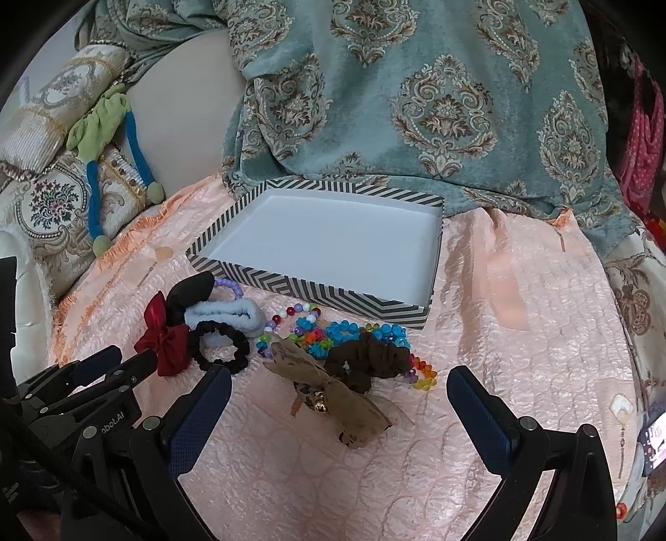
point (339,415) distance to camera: 17.4 centimetres
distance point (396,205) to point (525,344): 28.6 centimetres
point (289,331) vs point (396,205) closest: Point (289,331)
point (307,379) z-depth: 19.2 centimetres
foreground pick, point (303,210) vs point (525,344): Point (525,344)
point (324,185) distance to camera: 41.8 centimetres
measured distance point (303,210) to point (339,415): 34.3 centimetres
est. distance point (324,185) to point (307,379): 34.2 centimetres
